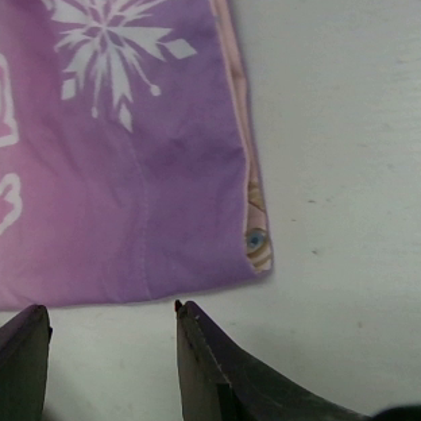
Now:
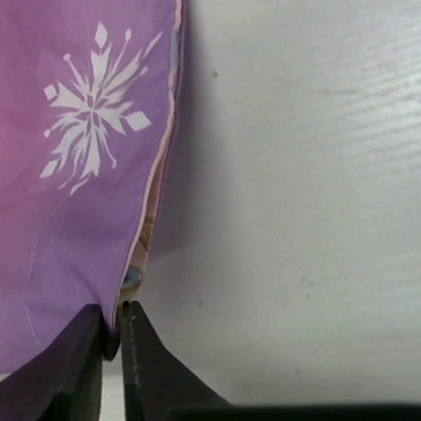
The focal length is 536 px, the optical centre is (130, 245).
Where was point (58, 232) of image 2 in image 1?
moved
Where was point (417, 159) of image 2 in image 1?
out of view
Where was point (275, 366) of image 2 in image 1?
out of view
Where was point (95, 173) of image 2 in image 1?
moved
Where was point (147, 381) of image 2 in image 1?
on the gripper
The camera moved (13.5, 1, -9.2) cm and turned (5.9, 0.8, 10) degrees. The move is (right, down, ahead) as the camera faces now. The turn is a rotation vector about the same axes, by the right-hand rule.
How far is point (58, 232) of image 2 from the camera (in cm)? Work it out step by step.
In image 1: it moved, so can't triangulate
Estimated depth ~ 21.3 cm
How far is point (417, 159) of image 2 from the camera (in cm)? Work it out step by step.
In image 1: out of view, so can't triangulate
Estimated depth ~ 16.5 cm
